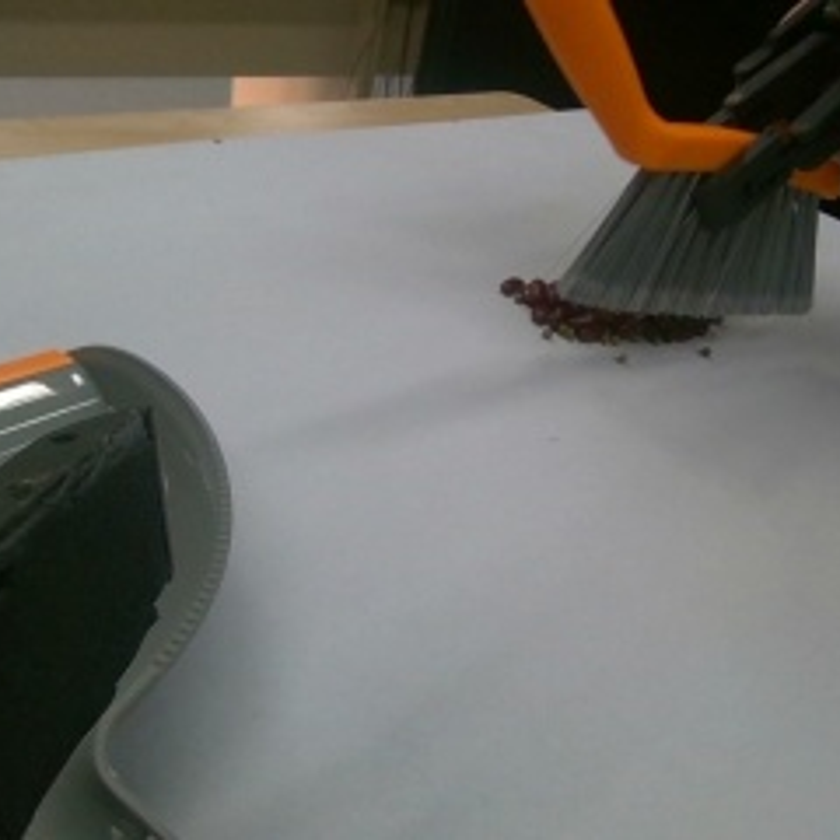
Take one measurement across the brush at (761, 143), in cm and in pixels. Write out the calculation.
Real size ~ 11.4 cm
Opposite edges: (761, 47), (761, 313)
Size in the image = 313 - 47 = 266 px
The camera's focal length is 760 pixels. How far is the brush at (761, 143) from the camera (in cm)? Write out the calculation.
Distance = focal length * real size / size in the image = 760 * 11.4 / 266 = 32.6 cm
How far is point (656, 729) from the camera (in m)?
0.191
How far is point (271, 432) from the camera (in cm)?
24.8
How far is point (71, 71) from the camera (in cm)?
134.5
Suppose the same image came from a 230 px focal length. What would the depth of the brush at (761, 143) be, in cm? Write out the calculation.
Distance = focal length * real size / size in the image = 230 * 11.4 / 266 = 9.9 cm
